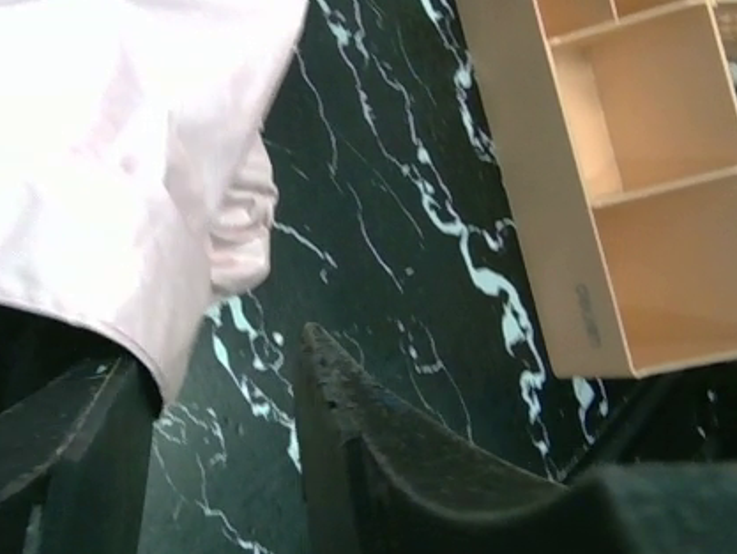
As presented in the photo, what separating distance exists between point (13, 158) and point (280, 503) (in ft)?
0.67

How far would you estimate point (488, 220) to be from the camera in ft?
1.30

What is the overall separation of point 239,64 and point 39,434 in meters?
0.09

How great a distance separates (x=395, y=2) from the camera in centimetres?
37.2

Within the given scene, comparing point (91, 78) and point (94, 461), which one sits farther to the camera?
point (91, 78)

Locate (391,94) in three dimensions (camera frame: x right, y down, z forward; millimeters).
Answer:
(10, -85, 361)

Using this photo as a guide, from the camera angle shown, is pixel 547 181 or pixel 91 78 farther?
pixel 547 181

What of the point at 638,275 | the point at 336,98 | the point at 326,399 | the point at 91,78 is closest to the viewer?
the point at 326,399

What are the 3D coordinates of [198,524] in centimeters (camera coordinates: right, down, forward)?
(-6.0, 8.8, 26.8)

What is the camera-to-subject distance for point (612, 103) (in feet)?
1.39

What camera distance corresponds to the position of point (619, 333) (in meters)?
0.38

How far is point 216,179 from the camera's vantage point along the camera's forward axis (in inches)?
6.10

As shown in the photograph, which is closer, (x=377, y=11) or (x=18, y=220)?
(x=18, y=220)

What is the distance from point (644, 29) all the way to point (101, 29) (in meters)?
0.33

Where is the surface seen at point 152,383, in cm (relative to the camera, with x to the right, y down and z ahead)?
(-4.0, 2.0, 13.7)

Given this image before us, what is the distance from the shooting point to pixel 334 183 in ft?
1.09

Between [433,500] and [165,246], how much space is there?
0.08 meters

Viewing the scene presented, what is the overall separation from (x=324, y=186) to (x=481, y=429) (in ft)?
0.45

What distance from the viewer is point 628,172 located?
42.7cm

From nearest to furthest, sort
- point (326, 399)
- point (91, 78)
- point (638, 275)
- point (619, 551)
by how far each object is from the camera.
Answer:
1. point (619, 551)
2. point (326, 399)
3. point (91, 78)
4. point (638, 275)

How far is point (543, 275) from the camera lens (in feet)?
1.33

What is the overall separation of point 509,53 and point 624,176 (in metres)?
0.09

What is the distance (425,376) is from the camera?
1.159 ft
